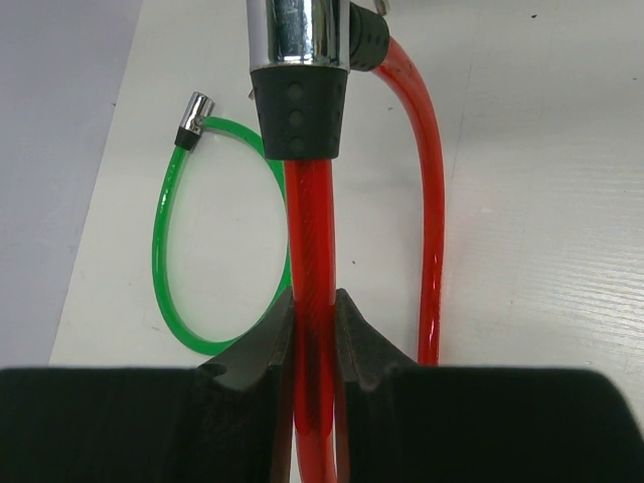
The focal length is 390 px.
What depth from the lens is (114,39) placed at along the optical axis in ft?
1.660

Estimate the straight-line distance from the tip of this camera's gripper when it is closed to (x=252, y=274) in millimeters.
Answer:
196

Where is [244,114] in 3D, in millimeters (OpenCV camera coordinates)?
(-79, -129, 379)

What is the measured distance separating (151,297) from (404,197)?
0.281 meters

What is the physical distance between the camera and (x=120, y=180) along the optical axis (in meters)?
0.475

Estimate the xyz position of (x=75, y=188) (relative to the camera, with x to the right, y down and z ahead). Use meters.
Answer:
(-0.314, -0.074, 0.487)

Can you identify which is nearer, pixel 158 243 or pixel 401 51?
pixel 401 51

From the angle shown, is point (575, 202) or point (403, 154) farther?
point (403, 154)

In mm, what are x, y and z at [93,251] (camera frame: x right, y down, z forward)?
(-285, 5, 476)

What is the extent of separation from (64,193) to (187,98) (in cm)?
20.0

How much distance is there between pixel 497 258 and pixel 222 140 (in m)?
0.280

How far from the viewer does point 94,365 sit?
42.7 centimetres

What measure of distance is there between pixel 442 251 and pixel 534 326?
0.067 m

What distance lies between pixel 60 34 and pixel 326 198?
530mm

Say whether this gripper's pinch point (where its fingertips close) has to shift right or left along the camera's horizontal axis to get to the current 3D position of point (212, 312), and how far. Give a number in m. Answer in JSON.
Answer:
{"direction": "left", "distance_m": 0.097}

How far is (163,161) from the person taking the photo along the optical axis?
435 mm

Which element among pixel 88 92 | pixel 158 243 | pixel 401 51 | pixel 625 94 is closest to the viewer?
pixel 401 51

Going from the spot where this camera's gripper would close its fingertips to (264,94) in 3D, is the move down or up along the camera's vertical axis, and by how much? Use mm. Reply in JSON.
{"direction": "up", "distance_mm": 54}

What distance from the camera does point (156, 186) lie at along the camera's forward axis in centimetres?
43.3

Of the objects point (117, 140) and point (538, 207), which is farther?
point (117, 140)

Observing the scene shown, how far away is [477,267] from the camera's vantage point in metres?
0.242

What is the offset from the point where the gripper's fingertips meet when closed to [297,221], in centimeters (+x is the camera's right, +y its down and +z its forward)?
(-0.3, -2.5, -4.8)

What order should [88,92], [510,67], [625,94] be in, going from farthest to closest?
[88,92], [510,67], [625,94]

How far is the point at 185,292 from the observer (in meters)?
0.376

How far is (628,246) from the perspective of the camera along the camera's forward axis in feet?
0.670

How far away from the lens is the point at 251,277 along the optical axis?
336 millimetres

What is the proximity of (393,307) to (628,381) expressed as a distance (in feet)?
0.428
